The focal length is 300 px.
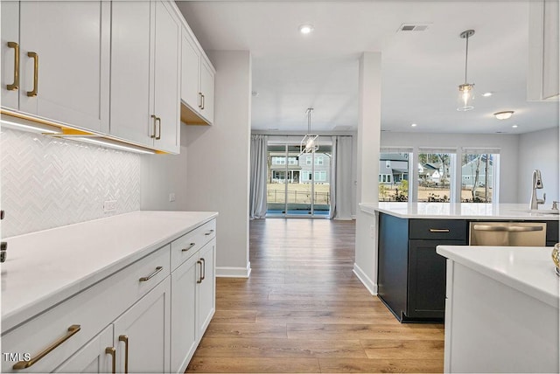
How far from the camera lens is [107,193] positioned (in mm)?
1969

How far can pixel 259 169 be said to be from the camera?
29.0 ft

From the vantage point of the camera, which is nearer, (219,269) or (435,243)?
(435,243)

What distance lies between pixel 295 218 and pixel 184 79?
6837 millimetres

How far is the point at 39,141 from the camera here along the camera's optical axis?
56.6 inches

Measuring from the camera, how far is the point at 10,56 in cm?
89

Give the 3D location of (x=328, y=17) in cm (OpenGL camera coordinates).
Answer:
(44, 154, -269)

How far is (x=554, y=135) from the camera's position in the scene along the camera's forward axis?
7812 mm

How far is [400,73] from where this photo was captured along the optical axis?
4254mm

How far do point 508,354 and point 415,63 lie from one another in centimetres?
380

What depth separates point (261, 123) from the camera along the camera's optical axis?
26.0 ft

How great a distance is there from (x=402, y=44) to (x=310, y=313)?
2.97 m

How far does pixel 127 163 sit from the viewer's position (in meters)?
2.20

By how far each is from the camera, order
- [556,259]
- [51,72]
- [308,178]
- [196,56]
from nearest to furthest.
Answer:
[556,259]
[51,72]
[196,56]
[308,178]

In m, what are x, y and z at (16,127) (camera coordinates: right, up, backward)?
(-1.08, 0.25, -1.22)

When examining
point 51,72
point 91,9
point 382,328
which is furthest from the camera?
point 382,328

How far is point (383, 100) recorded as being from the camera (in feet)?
18.7

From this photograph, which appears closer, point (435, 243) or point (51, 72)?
point (51, 72)

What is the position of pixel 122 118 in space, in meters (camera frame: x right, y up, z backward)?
(-0.80, 0.35, -1.52)

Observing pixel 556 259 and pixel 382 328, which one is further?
pixel 382 328

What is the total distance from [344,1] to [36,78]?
91.4 inches

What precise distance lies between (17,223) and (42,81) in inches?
27.3

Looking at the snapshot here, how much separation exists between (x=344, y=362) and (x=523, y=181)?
10.2 m
